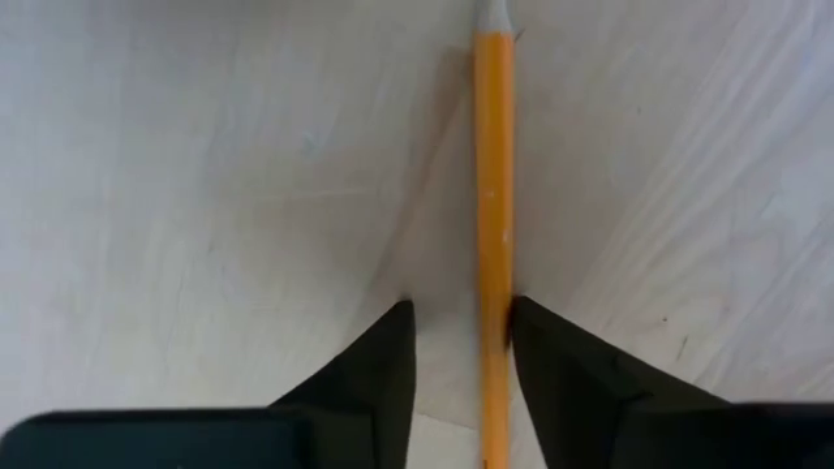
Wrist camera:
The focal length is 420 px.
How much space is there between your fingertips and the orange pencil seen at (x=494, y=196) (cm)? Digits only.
4.2

